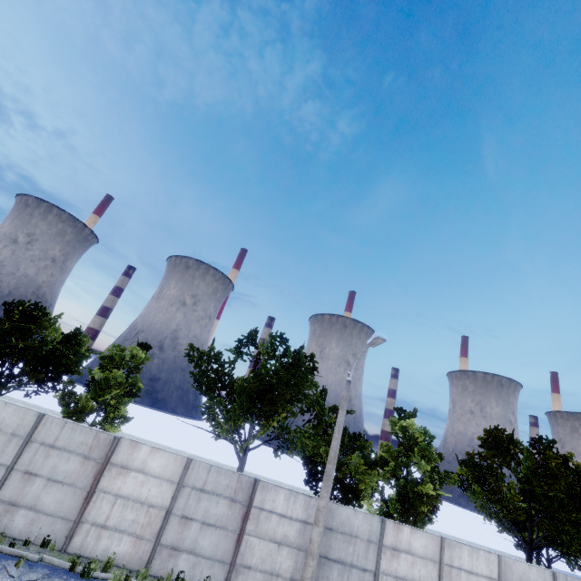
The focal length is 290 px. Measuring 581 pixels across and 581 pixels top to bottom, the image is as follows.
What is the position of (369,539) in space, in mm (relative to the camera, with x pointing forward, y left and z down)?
(12180, -3330, 10448)

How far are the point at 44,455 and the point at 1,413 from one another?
228 cm

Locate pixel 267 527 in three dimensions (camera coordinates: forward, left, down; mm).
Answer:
(11500, 916, 9398)

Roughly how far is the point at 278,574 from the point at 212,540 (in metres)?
2.82

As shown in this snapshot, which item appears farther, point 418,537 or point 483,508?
point 483,508

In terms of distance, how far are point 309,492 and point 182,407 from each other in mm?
53575

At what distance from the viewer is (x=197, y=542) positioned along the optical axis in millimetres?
10883

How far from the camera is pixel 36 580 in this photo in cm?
841

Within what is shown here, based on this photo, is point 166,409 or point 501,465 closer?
point 501,465

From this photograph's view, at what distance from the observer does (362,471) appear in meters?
16.2

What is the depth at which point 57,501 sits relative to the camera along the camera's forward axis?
10.4 meters

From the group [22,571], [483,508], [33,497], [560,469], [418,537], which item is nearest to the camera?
[22,571]

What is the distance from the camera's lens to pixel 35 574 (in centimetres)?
860

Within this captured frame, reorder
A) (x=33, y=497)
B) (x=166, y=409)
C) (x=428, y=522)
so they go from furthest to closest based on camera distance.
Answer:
(x=166, y=409) → (x=428, y=522) → (x=33, y=497)

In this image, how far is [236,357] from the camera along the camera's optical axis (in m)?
17.4

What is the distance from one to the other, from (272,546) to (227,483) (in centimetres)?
289

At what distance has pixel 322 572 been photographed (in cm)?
1142

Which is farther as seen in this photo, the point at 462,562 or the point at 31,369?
the point at 31,369

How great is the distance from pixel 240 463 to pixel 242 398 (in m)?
4.62

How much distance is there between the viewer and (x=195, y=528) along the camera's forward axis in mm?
11008

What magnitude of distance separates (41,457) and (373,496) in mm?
15997

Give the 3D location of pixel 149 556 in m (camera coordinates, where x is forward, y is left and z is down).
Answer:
(10.45, 5.08, 9.55)

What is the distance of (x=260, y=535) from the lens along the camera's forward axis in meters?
11.4
